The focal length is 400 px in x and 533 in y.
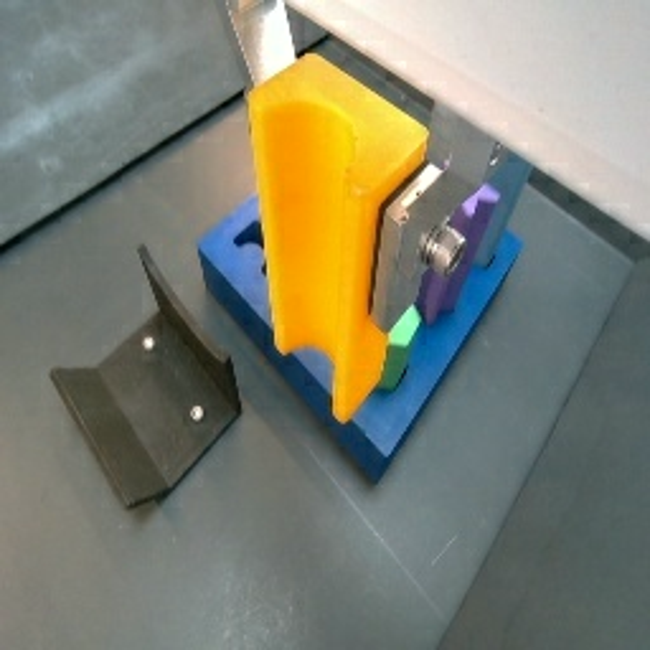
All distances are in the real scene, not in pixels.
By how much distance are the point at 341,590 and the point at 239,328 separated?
7.93 inches

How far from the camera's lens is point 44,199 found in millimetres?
438

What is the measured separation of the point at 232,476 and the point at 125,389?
116 millimetres

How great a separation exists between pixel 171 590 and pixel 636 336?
0.442 m

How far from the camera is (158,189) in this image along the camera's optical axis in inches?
18.75

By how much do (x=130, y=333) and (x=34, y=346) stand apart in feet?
0.298

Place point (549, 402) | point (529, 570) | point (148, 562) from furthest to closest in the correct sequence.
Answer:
point (549, 402), point (148, 562), point (529, 570)

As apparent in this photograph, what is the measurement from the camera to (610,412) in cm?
33.2

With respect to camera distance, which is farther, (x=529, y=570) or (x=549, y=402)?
(x=549, y=402)

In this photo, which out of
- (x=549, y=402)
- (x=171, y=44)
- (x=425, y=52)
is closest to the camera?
(x=425, y=52)

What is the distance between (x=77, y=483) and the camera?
32.7 centimetres

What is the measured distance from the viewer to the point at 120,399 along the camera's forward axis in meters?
0.352

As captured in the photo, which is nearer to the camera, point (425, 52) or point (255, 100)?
point (425, 52)

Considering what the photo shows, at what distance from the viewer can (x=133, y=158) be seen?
48.3 centimetres

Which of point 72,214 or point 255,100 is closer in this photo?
point 255,100

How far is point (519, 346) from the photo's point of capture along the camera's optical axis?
1.313 feet

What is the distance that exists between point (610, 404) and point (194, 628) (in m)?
0.364

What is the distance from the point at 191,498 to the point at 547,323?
37.2 centimetres

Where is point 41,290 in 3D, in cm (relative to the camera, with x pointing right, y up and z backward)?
(-28.6, 2.7, -40.8)

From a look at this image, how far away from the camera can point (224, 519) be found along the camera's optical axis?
31.9 cm

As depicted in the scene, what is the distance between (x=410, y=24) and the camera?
0.077 m

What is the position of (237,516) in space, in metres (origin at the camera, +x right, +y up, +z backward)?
(-0.065, -0.117, -0.321)

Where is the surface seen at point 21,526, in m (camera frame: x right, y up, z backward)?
(-0.234, -0.120, -0.311)
